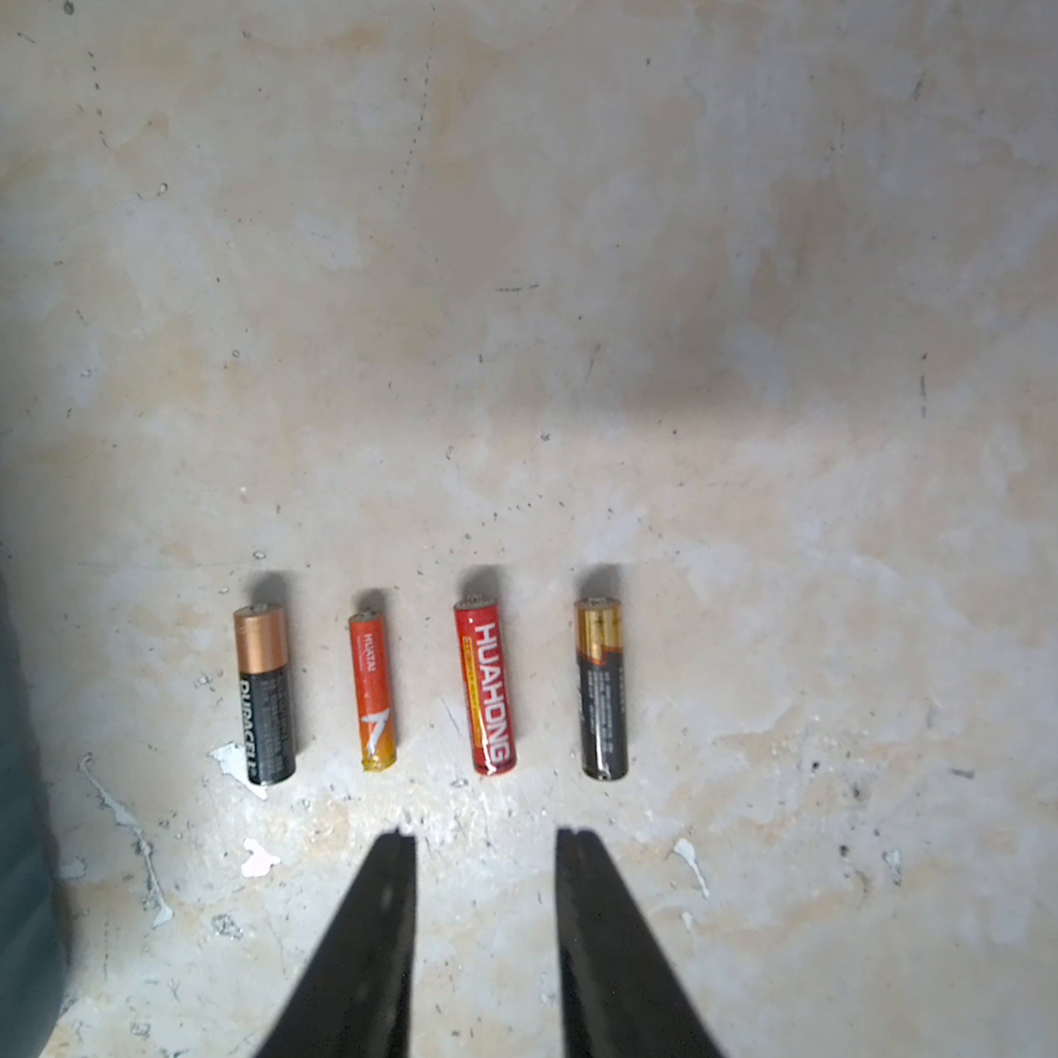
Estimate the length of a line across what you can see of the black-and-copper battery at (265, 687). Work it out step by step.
Actual size: about 4.9 cm
Edge pixels: (259, 603), (272, 783)
Apparent size = sqrt((272 - 259)^2 + (783 - 603)^2) = 180 px
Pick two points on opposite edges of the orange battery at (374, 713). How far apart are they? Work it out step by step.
Actual size: about 4.5 cm
Edge pixels: (365, 610), (380, 770)
Apparent size = sqrt((380 - 365)^2 + (770 - 610)^2) = 161 px
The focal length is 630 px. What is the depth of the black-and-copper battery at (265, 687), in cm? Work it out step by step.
Depth = focal length * actual size / apparent size = 630 * 4.9 / 180 = 17.1 cm
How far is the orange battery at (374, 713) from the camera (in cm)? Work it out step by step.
Depth = focal length * actual size / apparent size = 630 * 4.5 / 161 = 17.6 cm
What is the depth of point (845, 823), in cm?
19.9
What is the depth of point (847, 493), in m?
0.190
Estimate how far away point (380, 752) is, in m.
0.187
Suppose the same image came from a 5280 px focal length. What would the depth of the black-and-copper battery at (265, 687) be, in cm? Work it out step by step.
Depth = focal length * actual size / apparent size = 5280 * 4.9 / 180 = 143.7 cm
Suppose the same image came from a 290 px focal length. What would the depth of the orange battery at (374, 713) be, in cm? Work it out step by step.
Depth = focal length * actual size / apparent size = 290 * 4.5 / 161 = 8.1 cm
